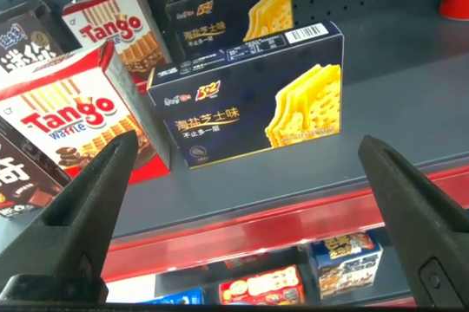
To reach the horizontal middle of the picture, the wafer box at 62,113 must slide right.
In the photo, the dark blue box at 247,103 appears, relative to the wafer box at 62,113, more to the right.
